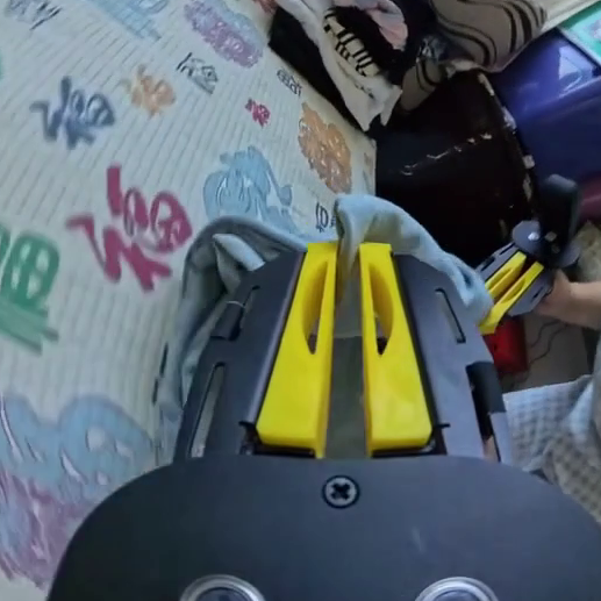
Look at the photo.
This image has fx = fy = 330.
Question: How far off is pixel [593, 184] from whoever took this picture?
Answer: 69.4 cm

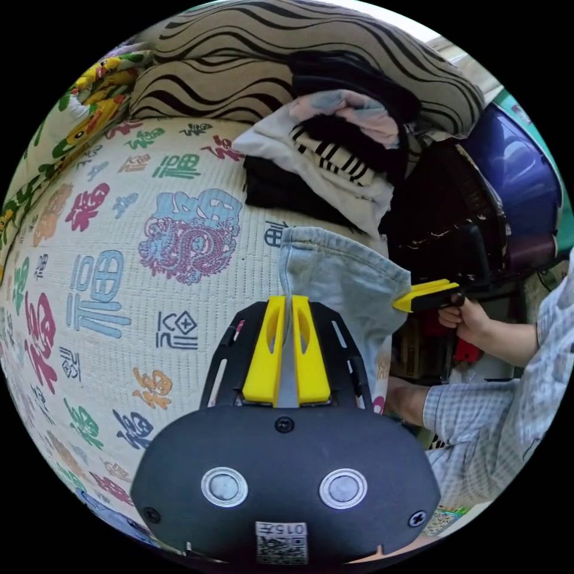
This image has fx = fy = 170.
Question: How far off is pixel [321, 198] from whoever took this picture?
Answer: 29.0 cm

